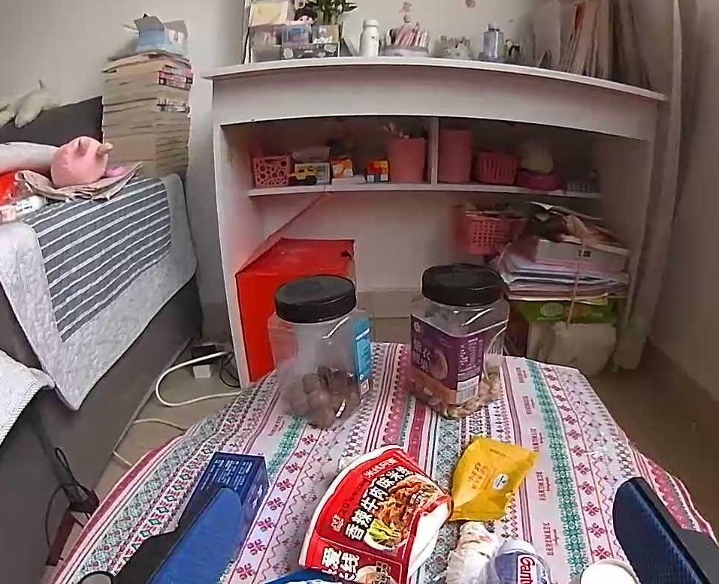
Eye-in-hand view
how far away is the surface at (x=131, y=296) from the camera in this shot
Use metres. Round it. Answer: 0.93
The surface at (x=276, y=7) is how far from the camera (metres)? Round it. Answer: 1.02
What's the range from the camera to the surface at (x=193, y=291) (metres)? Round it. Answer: 1.34
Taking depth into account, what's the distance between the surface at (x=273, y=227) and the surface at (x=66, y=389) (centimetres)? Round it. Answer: 79
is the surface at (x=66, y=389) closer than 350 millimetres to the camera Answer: no
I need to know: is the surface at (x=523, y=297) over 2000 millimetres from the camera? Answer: no
